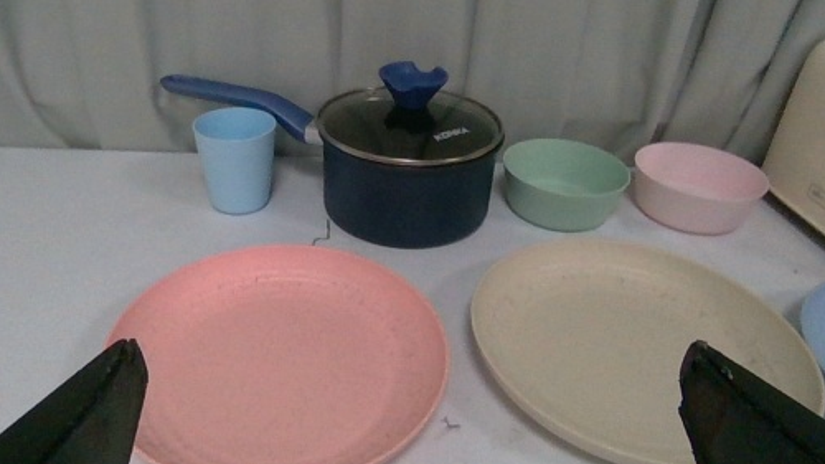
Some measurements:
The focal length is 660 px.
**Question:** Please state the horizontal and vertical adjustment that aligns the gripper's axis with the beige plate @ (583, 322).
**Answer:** Right: 6.9 in, then down: 9.9 in.

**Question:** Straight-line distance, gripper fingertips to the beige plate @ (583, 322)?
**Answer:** 17.1 in.

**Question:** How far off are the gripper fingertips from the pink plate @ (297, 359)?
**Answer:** 14.5 in.

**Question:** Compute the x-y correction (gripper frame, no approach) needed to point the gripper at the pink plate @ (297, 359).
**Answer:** Left: 1.5 in, then down: 9.9 in.

